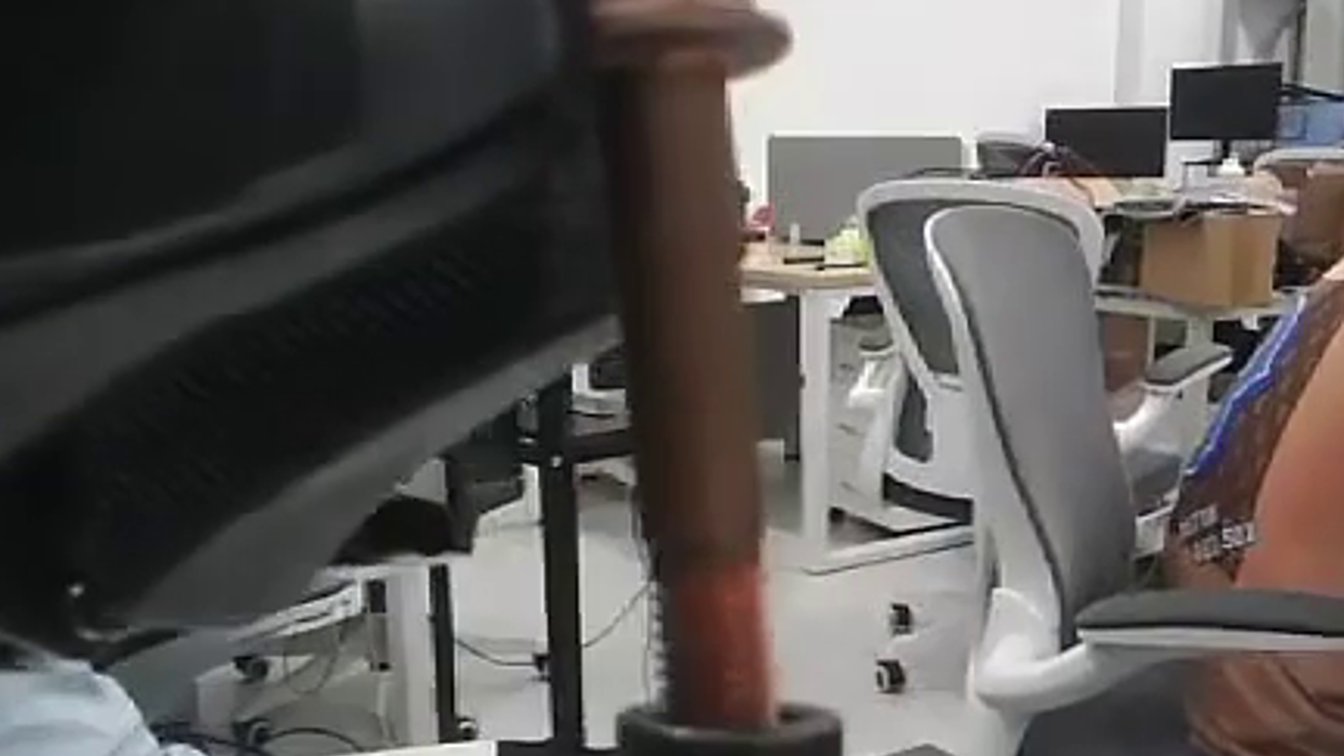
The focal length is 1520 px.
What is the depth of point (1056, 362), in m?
1.716
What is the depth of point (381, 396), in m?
0.118
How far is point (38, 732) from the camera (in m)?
1.054
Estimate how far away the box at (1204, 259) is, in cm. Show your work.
Actual size ≈ 27.4 cm
Opposite edges: (1143, 259), (1274, 259)
Size in the image = 1274 - 1143 = 131 px
Depth = focal length × actual size / size in the image = 1520 × 27.4 / 131 = 317.9 cm
